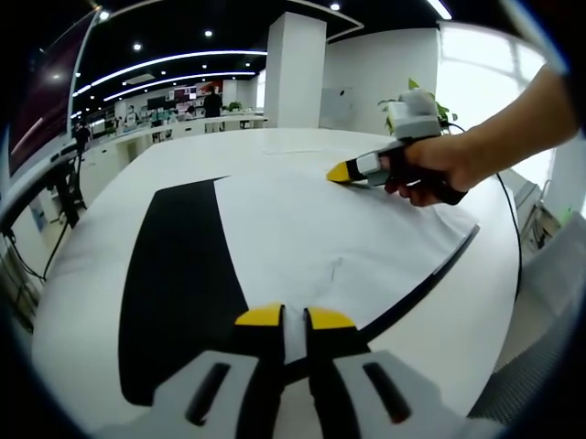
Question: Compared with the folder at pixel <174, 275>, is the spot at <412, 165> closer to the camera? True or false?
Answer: False.

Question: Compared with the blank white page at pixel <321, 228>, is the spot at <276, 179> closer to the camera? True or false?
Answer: False.

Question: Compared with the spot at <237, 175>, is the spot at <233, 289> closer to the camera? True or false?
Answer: True.

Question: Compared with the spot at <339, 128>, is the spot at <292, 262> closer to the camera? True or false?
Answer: True.

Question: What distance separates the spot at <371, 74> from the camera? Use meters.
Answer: 2.349 m.

